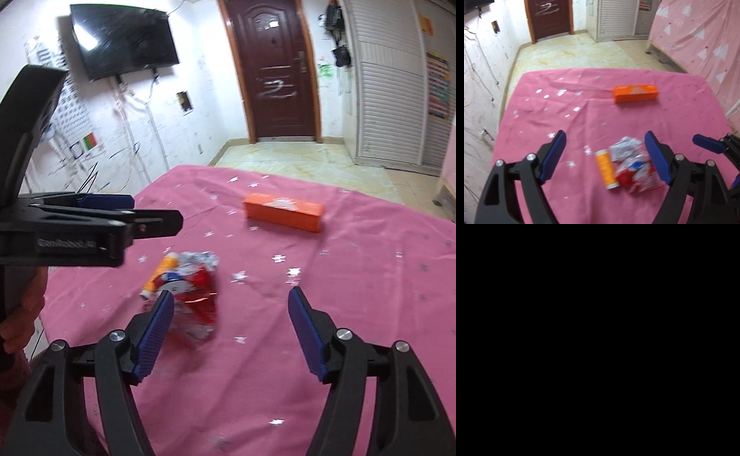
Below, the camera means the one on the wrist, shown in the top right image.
how far behind the crumpled wrapper at [635, 167], depth-wise, is pixel [542, 104] (centimetres)?
8.8 cm.
From where this photo was taken, how far away is pixel [670, 101] (centimetres)?
24.6 cm.
Measure how far pixel [555, 191] and the crumpled wrapper at [635, 167] are from each other. I need it in centimetres.
11.9 cm.
